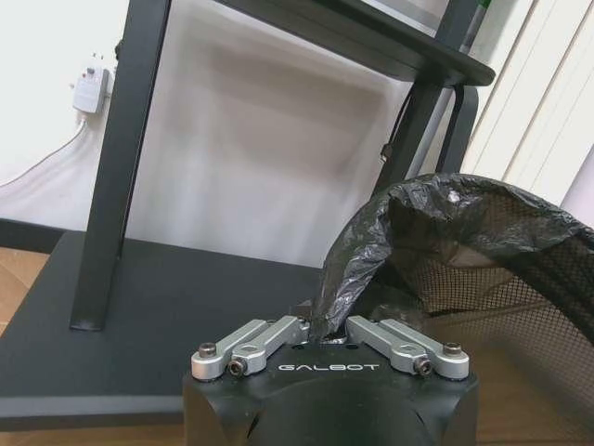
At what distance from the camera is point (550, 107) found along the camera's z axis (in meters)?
0.785

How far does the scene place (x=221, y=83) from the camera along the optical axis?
727 millimetres

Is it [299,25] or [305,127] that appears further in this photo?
[305,127]

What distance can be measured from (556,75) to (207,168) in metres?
0.765

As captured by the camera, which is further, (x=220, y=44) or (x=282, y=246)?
(x=282, y=246)

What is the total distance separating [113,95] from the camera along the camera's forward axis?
43.8 centimetres

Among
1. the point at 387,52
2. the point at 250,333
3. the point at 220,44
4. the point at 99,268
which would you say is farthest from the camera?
the point at 220,44

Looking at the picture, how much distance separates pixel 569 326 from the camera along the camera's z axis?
241 millimetres

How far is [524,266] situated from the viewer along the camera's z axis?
0.822 feet

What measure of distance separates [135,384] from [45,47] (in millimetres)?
591

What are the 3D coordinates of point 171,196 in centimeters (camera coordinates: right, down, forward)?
(-27.4, -6.8, 78.4)

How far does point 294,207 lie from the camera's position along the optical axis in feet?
2.881

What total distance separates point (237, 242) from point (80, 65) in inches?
18.21

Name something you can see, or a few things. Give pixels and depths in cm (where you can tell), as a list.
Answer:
- liner (372, 251): 19.2 cm
- mesh wall (491, 279)

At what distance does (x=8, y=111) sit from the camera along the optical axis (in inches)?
25.63

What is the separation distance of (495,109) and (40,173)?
0.922 meters

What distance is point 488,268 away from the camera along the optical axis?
25.9cm

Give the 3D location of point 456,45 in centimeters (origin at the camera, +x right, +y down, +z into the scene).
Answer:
(30.4, -35.2, 70.0)
